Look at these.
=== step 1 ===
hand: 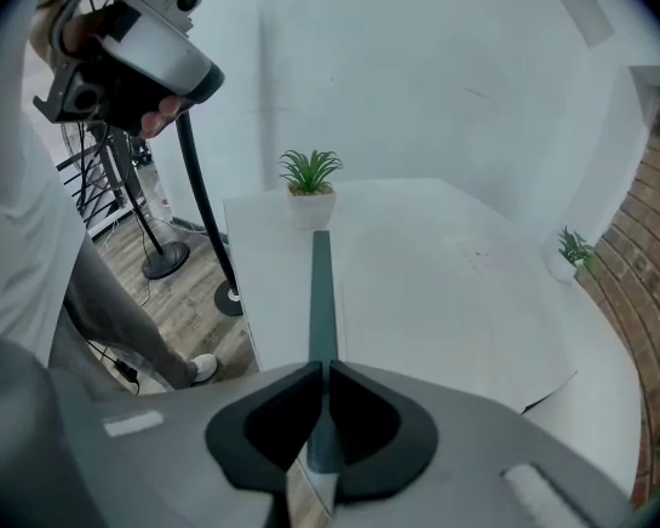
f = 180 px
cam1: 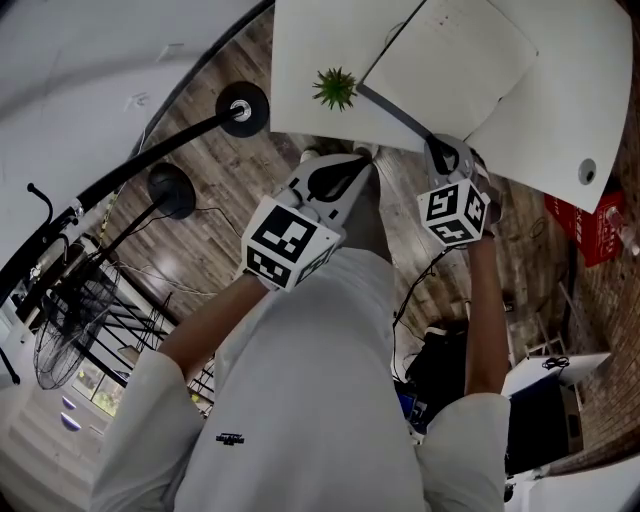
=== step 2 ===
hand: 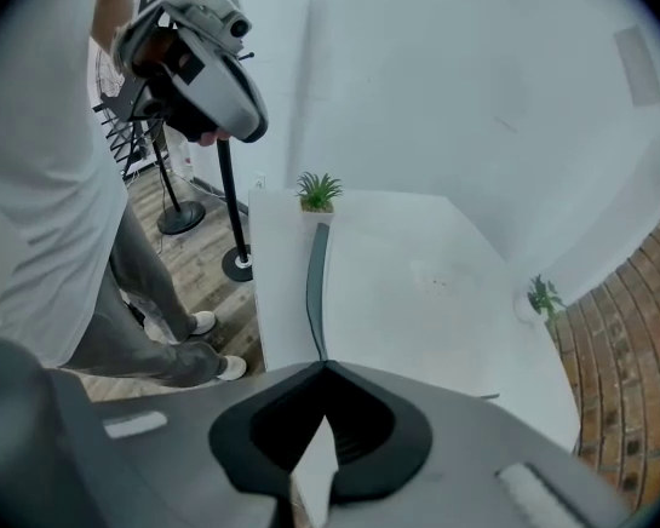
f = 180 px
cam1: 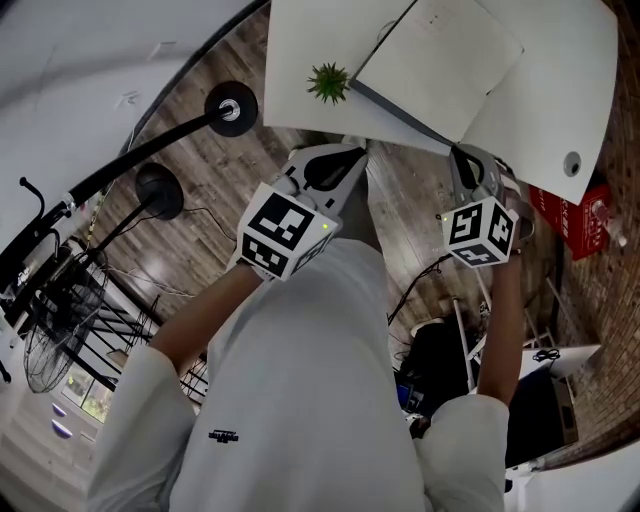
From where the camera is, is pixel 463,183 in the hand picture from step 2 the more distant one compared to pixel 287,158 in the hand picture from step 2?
nope
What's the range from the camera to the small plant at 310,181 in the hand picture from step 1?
192 millimeters
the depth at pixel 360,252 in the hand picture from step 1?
194 millimeters
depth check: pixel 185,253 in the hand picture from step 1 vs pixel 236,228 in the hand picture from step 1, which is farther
pixel 185,253 in the hand picture from step 1
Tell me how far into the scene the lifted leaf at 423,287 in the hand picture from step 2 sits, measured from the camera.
249 millimeters
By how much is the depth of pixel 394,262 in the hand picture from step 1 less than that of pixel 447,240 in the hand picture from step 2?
191 millimeters
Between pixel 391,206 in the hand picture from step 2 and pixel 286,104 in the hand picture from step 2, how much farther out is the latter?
293 millimeters
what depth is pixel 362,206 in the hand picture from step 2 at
380 millimeters
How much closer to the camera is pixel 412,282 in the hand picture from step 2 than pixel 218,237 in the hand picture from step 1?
500 millimeters
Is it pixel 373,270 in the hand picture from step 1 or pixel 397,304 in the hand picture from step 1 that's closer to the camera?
pixel 397,304 in the hand picture from step 1
